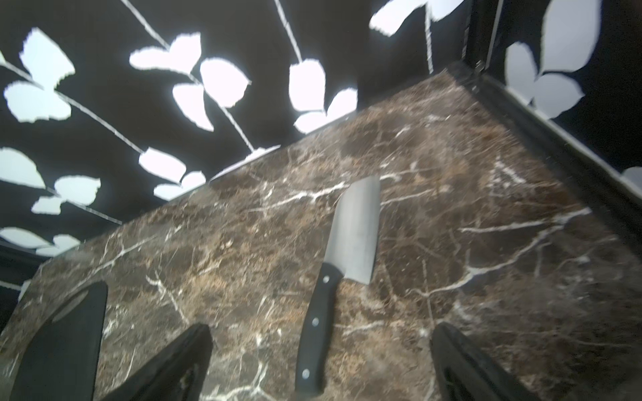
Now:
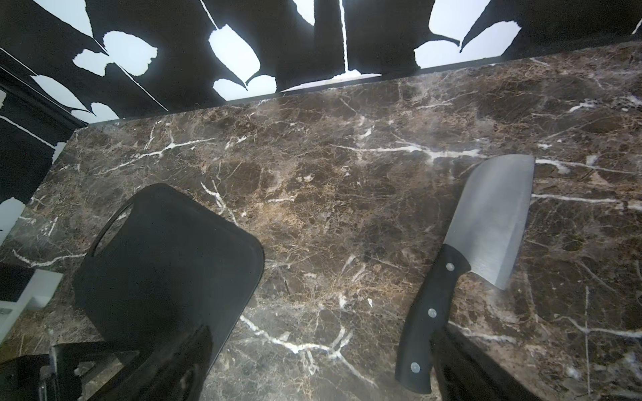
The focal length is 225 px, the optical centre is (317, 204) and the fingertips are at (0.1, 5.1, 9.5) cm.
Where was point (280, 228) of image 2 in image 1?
[209, 294]
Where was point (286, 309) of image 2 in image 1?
[216, 365]
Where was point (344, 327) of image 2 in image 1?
[261, 362]
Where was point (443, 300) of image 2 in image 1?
[323, 308]
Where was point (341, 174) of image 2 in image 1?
[253, 232]
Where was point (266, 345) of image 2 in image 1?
out of view
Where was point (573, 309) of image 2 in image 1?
[417, 281]
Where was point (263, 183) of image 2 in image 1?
[195, 260]
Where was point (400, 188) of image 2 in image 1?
[295, 229]
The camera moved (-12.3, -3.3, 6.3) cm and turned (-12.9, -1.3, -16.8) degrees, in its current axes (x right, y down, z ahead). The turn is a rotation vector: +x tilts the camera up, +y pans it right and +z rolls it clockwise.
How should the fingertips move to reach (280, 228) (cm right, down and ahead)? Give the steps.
Same point in image 1: (209, 294)
Lens distortion: small
Corrected for the turn = (209, 294) rotated by (12.9, 1.3, 16.8) degrees = (207, 208)
Shift in x = 207 − 280 = -73 px
Pixels from centre = 207 − 317 = -110 px
Depth = (focal length × move right − pixels from centre × move ahead) ÷ shift = (225 × (-12.3) − (-110) × 6.3) ÷ (-73) = (-2767.5 − (-693)) ÷ (-73) = -2074.5 ÷ (-73) = 28.4 cm
Right of the camera = (x − centre x) × depth ÷ focal length = (280 − 317) × 28.4 ÷ 225 = -4.7 cm
Down from the camera = (y − centre y) × depth ÷ focal length = (228 − 204) × 28.4 ÷ 225 = 3.0 cm
From the fingertips = (right, down, depth) − fingertips = (-4.7, 3.0, 28.4) − (0.1, 5.1, 9.5) = (-4.8, -2.1, 18.9) cm
Is that point where the fingertips would close? no
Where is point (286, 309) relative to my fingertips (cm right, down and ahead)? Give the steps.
Same point in image 1: (216, 365)
Lens distortion: small
Corrected for the turn = (216, 365) rotated by (12.9, 1.3, 16.8) degrees = (202, 268)
Shift in x = 202 − 286 = -84 px
Pixels from centre = 202 − 317 = -115 px
Depth = (focal length × move right − pixels from centre × move ahead) ÷ shift = (225 × (-12.3) − (-115) × 6.3) ÷ (-84) = (-2767.5 − (-724.5)) ÷ (-84) = -2043 ÷ (-84) = 24.3 cm
Right of the camera ≈ -3.4 cm
Down from the camera ≈ 10.7 cm
From the fingertips = (right, down, depth) − fingertips = (-3.4, 10.7, 24.3) − (0.1, 5.1, 9.5) = (-3.5, 5.6, 14.8) cm
Is that point where the fingertips would close? no
